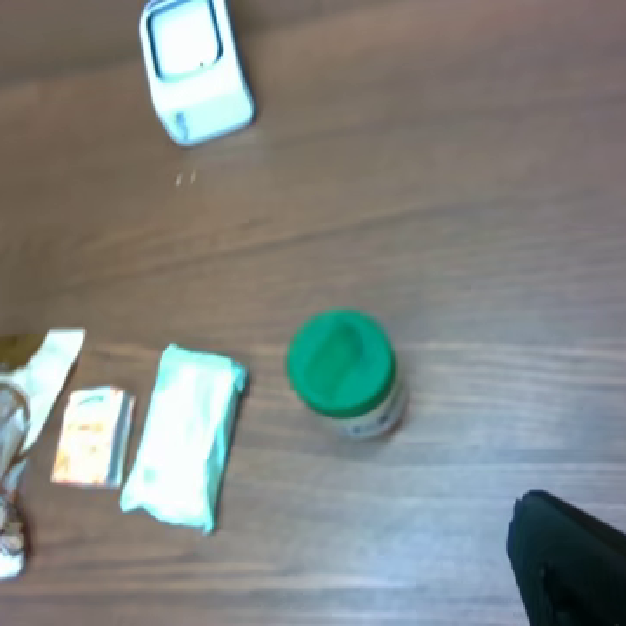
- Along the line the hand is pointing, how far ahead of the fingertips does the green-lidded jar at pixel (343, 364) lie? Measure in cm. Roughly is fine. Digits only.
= 22
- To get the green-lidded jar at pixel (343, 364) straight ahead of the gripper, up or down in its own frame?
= down
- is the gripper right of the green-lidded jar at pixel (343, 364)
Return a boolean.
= false
